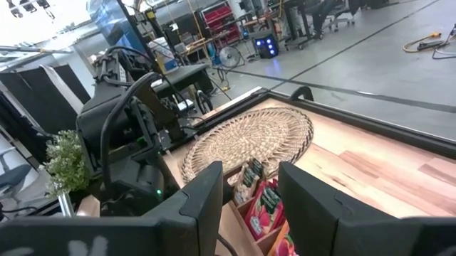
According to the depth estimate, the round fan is 524.0 centimetres from the camera.
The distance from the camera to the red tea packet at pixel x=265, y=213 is 33.1 centimetres.
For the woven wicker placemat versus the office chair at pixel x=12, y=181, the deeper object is the office chair.
